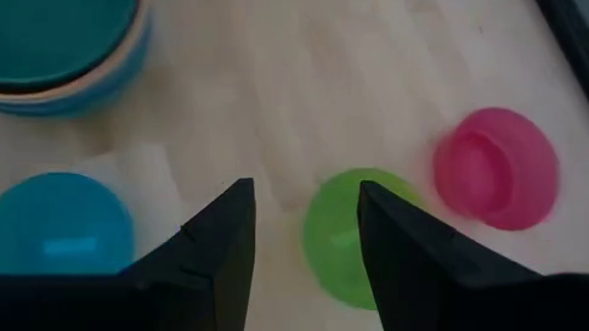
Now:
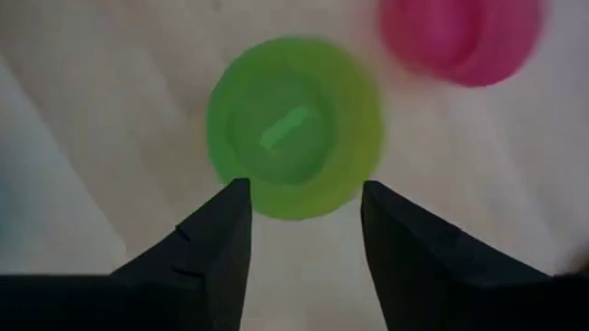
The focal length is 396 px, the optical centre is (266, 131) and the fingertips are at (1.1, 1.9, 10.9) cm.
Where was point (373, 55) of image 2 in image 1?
[426, 193]
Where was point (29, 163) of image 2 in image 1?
[161, 225]
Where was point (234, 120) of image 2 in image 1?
[315, 224]
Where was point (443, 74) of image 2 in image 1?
[479, 216]
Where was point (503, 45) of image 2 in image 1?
[527, 202]
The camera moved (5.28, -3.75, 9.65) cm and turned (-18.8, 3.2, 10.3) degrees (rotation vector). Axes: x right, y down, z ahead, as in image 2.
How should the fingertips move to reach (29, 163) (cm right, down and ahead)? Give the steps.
Same point in image 1: (161, 225)
Lens distortion: small
Without the rotation = (161, 225) rotated by (18.8, -3.2, -10.3) degrees = (147, 113)
Shift in x = 147 - 29 = 118 px
Pixels from centre = 147 - 266 = -119 px
Depth = (focal length * move right - pixels from centre * move ahead) / shift = (396 * 5.28 - (-119) * 9.65) / 118 = (2090.88 - (-1148.35)) / 118 = 3239.23 / 118 = 27.5 cm
Right of the camera = (x - centre x) * depth / focal length = (29 - 266) * 27.5 / 396 = -16.5 cm
Down from the camera = (y - centre y) * depth / focal length = (163 - 131) * 27.5 / 396 = 2.2 cm
Offset = (right, down, depth) - fingertips = (-16.5, 2.2, 27.5) - (1.1, 1.9, 10.9) = (-17.6, 0.3, 16.6) cm
Would the fingertips close on that exact spot? no
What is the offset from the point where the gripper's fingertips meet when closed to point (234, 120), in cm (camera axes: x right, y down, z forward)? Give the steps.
Same point in image 1: (315, 224)
Lens distortion: small
Without the rotation = (315, 224) rotated by (18.8, -3.2, -10.3) degrees = (296, 85)
Shift in x = 296 - 234 = 62 px
Pixels from centre = 296 - 266 = 30 px
Depth = (focal length * move right - pixels from centre * move ahead) / shift = (396 * 5.28 - 30 * 9.65) / 62 = (2090.88 - 289.5) / 62 = 1801.38 / 62 = 29.1 cm
Right of the camera = (x - centre x) * depth / focal length = (234 - 266) * 29.1 / 396 = -2.4 cm
Down from the camera = (y - centre y) * depth / focal length = (120 - 131) * 29.1 / 396 = -0.8 cm
Offset = (right, down, depth) - fingertips = (-2.4, -0.8, 29.1) - (1.1, 1.9, 10.9) = (-3.5, -2.7, 18.2) cm
Would the fingertips close on that exact spot? no
